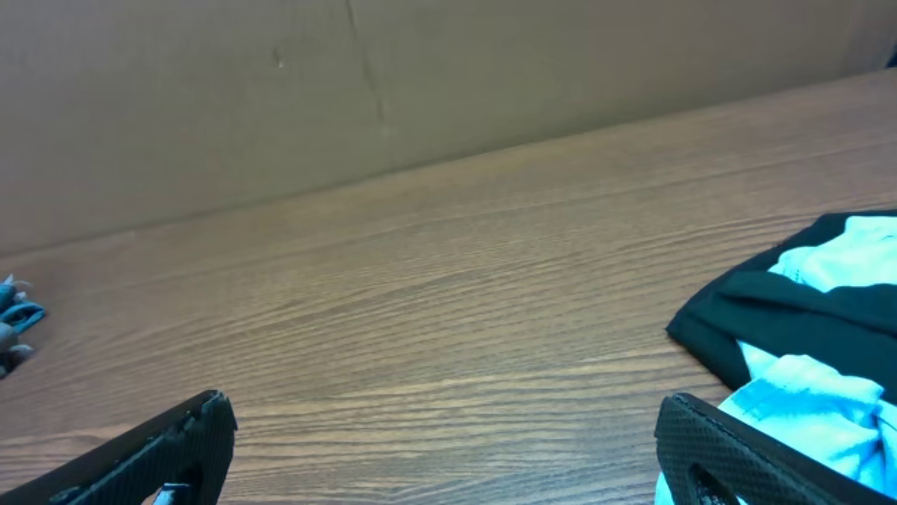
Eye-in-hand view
Prompt: The light blue cloth at (820, 408) — how far ahead of the fingertips along the approach axis (m)? Tell me briefly.
Response: 0.087 m more.

Prompt: Determine the left-right offset of the light blue cloth at (820, 408) from the fingertips. [m] Tell me briefly.
Response: 0.172 m right or so.

